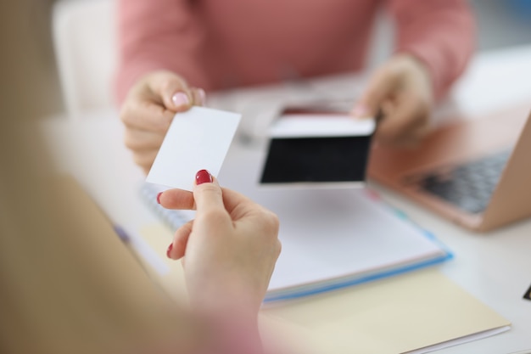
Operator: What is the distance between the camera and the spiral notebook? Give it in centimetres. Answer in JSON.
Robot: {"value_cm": 79.1}
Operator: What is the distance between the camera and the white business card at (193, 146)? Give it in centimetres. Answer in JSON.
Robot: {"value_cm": 66.1}
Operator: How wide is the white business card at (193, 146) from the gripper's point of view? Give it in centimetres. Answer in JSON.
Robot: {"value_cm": 5.6}
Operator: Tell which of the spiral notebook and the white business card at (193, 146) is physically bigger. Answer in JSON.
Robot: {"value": "spiral notebook"}
